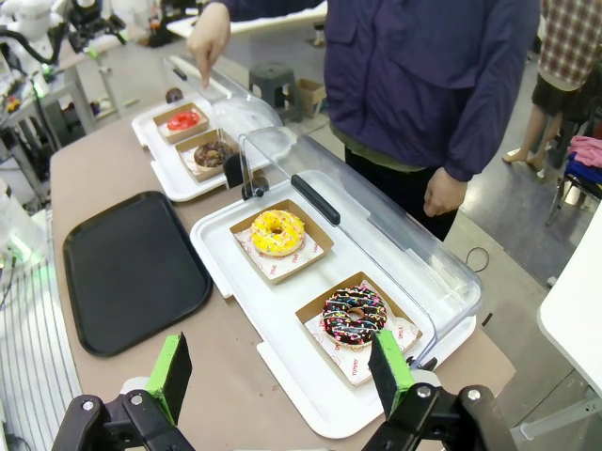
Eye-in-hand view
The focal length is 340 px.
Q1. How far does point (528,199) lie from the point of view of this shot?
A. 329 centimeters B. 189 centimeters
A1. B. 189 centimeters

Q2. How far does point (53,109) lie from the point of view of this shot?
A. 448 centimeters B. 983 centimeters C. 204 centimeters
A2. C. 204 centimeters

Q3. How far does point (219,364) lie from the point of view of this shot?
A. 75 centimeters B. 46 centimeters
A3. B. 46 centimeters

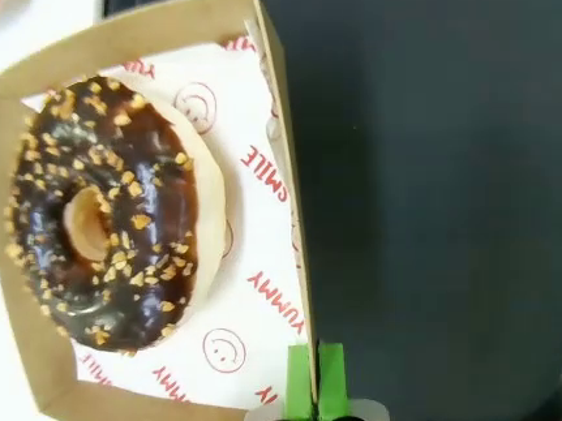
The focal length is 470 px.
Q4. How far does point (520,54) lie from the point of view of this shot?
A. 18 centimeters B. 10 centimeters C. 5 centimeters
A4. A. 18 centimeters

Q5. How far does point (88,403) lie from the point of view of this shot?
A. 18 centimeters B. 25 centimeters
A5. A. 18 centimeters

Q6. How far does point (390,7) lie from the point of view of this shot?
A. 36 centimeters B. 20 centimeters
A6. B. 20 centimeters

